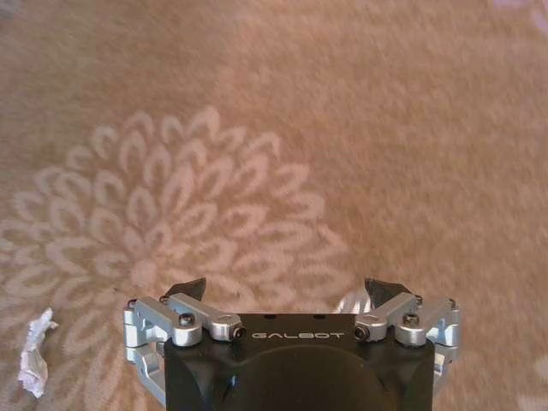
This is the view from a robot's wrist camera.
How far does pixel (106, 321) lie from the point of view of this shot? Roughly 33.0 cm.
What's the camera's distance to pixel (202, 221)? Roughly 36.5 cm.
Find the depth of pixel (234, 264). Roughly 34.5 cm.
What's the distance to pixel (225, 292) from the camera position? Roughly 33.4 cm.
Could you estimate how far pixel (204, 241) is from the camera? Roughly 35.5 cm.
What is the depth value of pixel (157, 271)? Roughly 34.6 cm.
